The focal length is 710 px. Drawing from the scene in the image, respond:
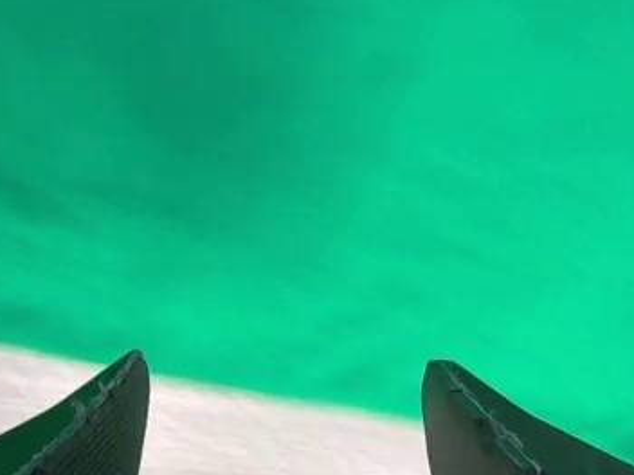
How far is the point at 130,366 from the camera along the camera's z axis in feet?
0.437

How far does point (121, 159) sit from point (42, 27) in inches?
1.42

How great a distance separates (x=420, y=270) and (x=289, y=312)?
44 mm

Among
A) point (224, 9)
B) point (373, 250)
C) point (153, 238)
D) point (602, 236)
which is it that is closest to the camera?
point (224, 9)

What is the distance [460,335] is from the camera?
0.800ft

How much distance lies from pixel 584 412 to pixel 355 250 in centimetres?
13.3

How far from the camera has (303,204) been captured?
0.203m

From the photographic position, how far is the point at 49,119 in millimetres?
173

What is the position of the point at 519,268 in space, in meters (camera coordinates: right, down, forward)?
(0.068, 0.011, 0.237)

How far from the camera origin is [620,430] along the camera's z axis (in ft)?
0.966

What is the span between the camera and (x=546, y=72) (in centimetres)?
20.5

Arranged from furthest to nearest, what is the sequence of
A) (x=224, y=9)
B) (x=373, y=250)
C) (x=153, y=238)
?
1. (x=373, y=250)
2. (x=153, y=238)
3. (x=224, y=9)

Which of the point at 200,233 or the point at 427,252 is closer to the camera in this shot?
the point at 200,233

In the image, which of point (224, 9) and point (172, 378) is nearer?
point (224, 9)

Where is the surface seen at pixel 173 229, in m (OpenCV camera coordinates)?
(-0.040, -0.002, 0.195)

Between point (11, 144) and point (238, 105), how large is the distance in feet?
0.186

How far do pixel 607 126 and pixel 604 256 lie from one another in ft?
0.160

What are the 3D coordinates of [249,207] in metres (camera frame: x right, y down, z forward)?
(-0.019, -0.008, 0.199)

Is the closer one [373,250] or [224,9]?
[224,9]

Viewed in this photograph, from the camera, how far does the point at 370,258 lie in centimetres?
21.8

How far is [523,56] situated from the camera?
0.659ft

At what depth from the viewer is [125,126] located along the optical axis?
17.9 centimetres

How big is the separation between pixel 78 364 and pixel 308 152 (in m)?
0.092
